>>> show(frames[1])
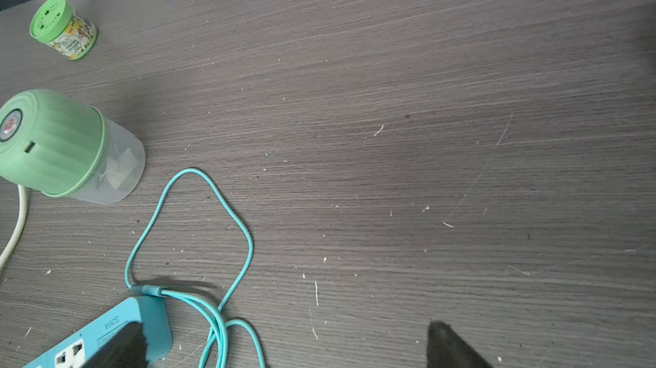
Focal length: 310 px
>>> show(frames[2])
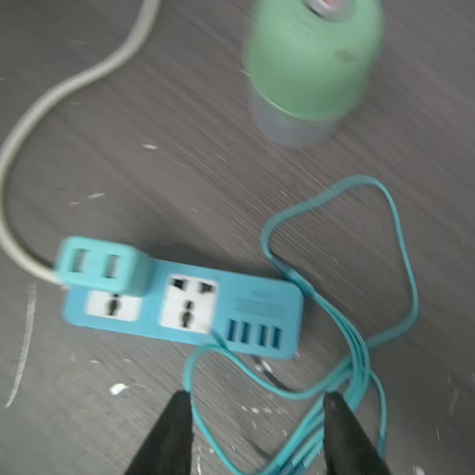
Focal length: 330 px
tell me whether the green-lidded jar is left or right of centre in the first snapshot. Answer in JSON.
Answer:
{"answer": "left"}
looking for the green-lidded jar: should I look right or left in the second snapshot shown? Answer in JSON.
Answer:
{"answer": "right"}
